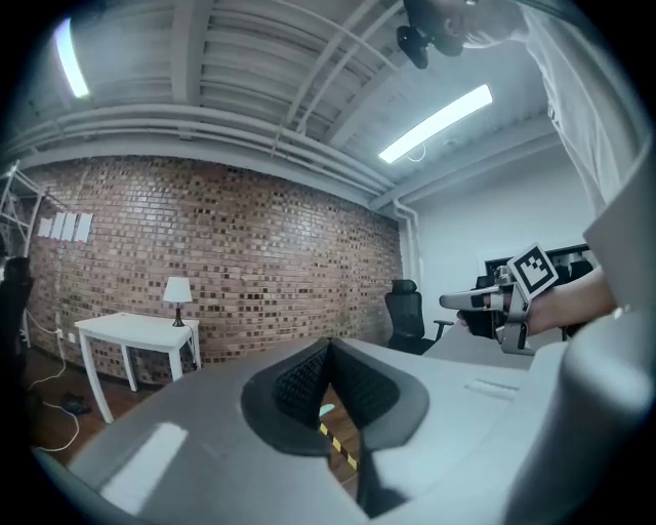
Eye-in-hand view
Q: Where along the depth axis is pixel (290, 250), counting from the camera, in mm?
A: 1652 millimeters, roughly.
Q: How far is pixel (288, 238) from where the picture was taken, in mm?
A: It's roughly 1657 millimeters from the lens.
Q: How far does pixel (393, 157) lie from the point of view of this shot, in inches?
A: Roughly 53.8 inches.
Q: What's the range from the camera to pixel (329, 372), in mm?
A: Around 97 millimeters.
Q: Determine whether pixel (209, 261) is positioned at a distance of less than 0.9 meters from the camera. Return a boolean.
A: false
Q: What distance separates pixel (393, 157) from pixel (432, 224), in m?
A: It comes to 1.439 meters.
